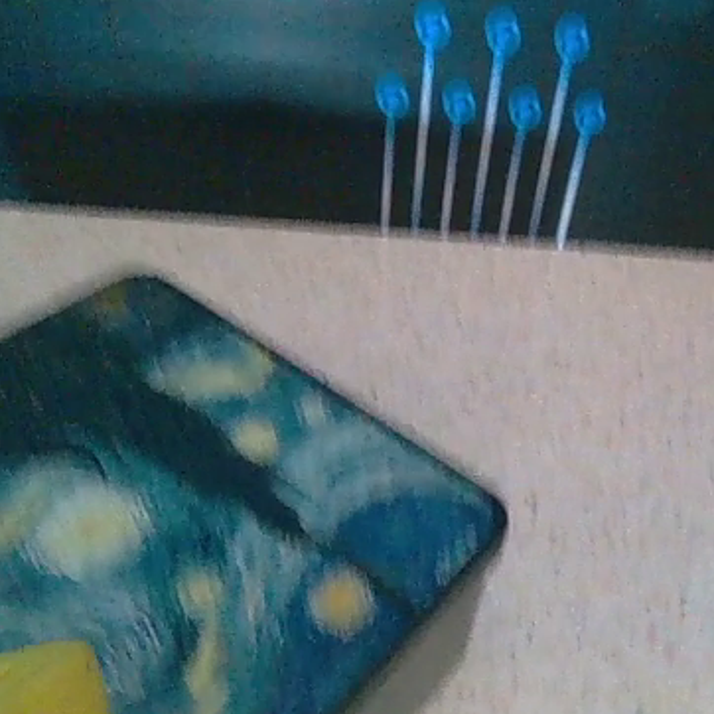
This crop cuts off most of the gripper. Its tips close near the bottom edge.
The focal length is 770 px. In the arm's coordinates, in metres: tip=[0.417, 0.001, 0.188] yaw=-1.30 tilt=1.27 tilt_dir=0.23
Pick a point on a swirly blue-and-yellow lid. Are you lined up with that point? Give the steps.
Swirly blue-and-yellow lid: pixel (115, 527)
Where the gripper would land if it went straight down: below the picture
Error right in the picture ≈ -0.084 m
Error up in the picture ≈ 0.085 m
Picture right, in the arm's axes = (cos(yaw), sin(yaw)) = (cos(-1.30), sin(-1.30)) = (0.267, -0.964)
Picture up, in the arm's axes = (-sin(yaw), cos(yaw)) = (0.964, 0.267)
Move = error right * picture right + error up * picture up = -0.084 * (0.267, -0.964) + 0.085 * (0.964, 0.267) = (0.060, 0.104) m
Goal = tip + move = (0.417, 0.001) + (0.060, 0.104) = (0.477, 0.105) m
Length of the move = sqrt(0.060^2 + 0.104^2) = 0.120 m
Lined up (within 0.02 m)? 0.120 >= 0.02, so no
